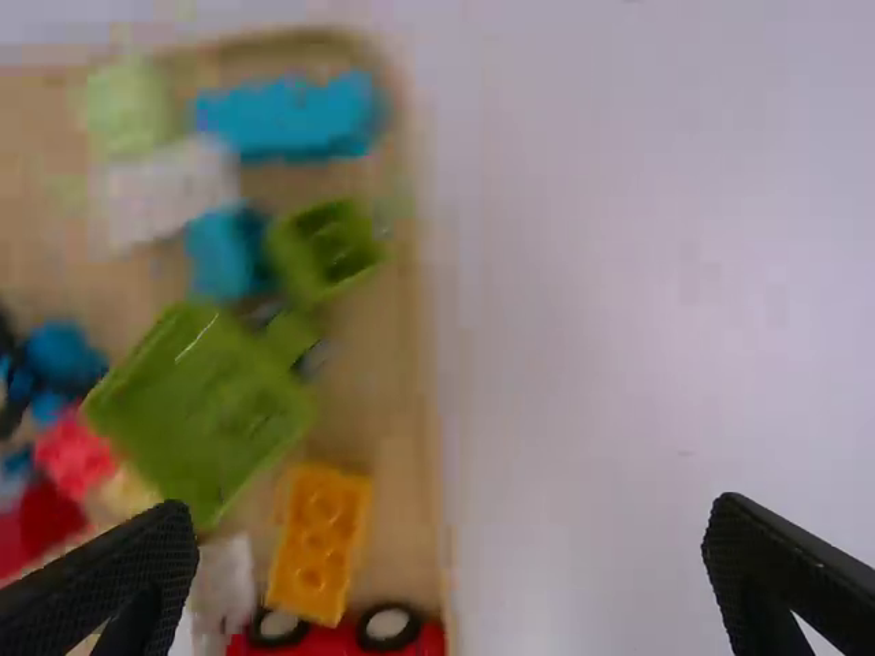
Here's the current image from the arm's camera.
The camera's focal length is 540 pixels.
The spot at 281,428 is 36 millimeters above the work surface.
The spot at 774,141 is 0 millimeters above the work surface.
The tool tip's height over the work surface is 127 millimeters.
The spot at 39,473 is 16 millimeters above the work surface.
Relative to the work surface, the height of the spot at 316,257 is 17 millimeters.
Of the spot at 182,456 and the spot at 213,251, the spot at 213,251 is lower.
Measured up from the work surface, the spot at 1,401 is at 18 millimeters.
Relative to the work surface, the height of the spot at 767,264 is 0 millimeters.
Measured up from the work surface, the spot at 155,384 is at 43 millimeters.
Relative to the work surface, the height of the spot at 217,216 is 24 millimeters.
